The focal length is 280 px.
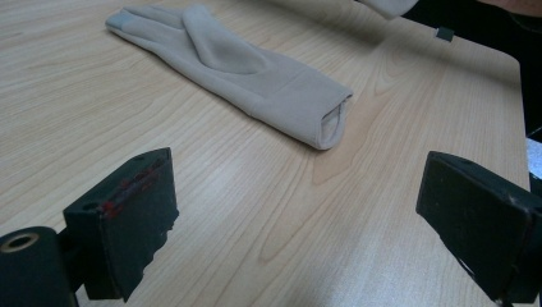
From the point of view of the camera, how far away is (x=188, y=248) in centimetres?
13.3

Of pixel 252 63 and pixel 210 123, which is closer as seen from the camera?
pixel 210 123

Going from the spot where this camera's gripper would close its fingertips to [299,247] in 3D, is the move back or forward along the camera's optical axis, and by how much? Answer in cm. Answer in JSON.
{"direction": "forward", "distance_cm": 2.8}

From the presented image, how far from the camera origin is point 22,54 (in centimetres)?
22.0

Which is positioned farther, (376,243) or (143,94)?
(143,94)

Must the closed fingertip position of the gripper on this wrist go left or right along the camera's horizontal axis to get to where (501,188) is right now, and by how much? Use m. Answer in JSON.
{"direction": "right", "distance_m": 0.047}

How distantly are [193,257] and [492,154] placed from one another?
0.234m

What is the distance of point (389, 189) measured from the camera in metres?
0.177

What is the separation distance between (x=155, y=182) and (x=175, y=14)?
23.5cm

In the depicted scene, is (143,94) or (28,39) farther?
(28,39)

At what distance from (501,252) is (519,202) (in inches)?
0.50

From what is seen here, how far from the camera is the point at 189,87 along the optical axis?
22.1cm

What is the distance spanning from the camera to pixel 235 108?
0.211 m

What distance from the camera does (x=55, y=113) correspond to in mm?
182

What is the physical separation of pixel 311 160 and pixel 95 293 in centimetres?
14.1

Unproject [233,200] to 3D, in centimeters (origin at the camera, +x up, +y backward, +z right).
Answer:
(-2.6, -15.5, -2.1)

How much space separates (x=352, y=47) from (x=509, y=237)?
29.0 centimetres

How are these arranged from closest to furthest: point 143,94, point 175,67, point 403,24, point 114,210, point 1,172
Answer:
point 114,210 → point 1,172 → point 143,94 → point 175,67 → point 403,24

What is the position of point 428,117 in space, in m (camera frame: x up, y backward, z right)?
(0.032, -0.241, 0.137)

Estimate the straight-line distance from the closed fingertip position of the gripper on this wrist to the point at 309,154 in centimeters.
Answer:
7.7

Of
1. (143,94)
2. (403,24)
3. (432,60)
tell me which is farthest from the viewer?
(403,24)

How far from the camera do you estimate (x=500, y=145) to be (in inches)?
8.92

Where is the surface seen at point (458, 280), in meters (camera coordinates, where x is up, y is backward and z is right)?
(-0.065, -0.142, 0.096)

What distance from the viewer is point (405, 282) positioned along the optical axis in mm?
137

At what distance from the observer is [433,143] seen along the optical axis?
0.216 metres

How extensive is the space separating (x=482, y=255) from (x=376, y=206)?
0.097 meters

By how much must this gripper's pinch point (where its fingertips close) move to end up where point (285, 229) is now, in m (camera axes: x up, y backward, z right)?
(-0.033, -0.034, -0.002)
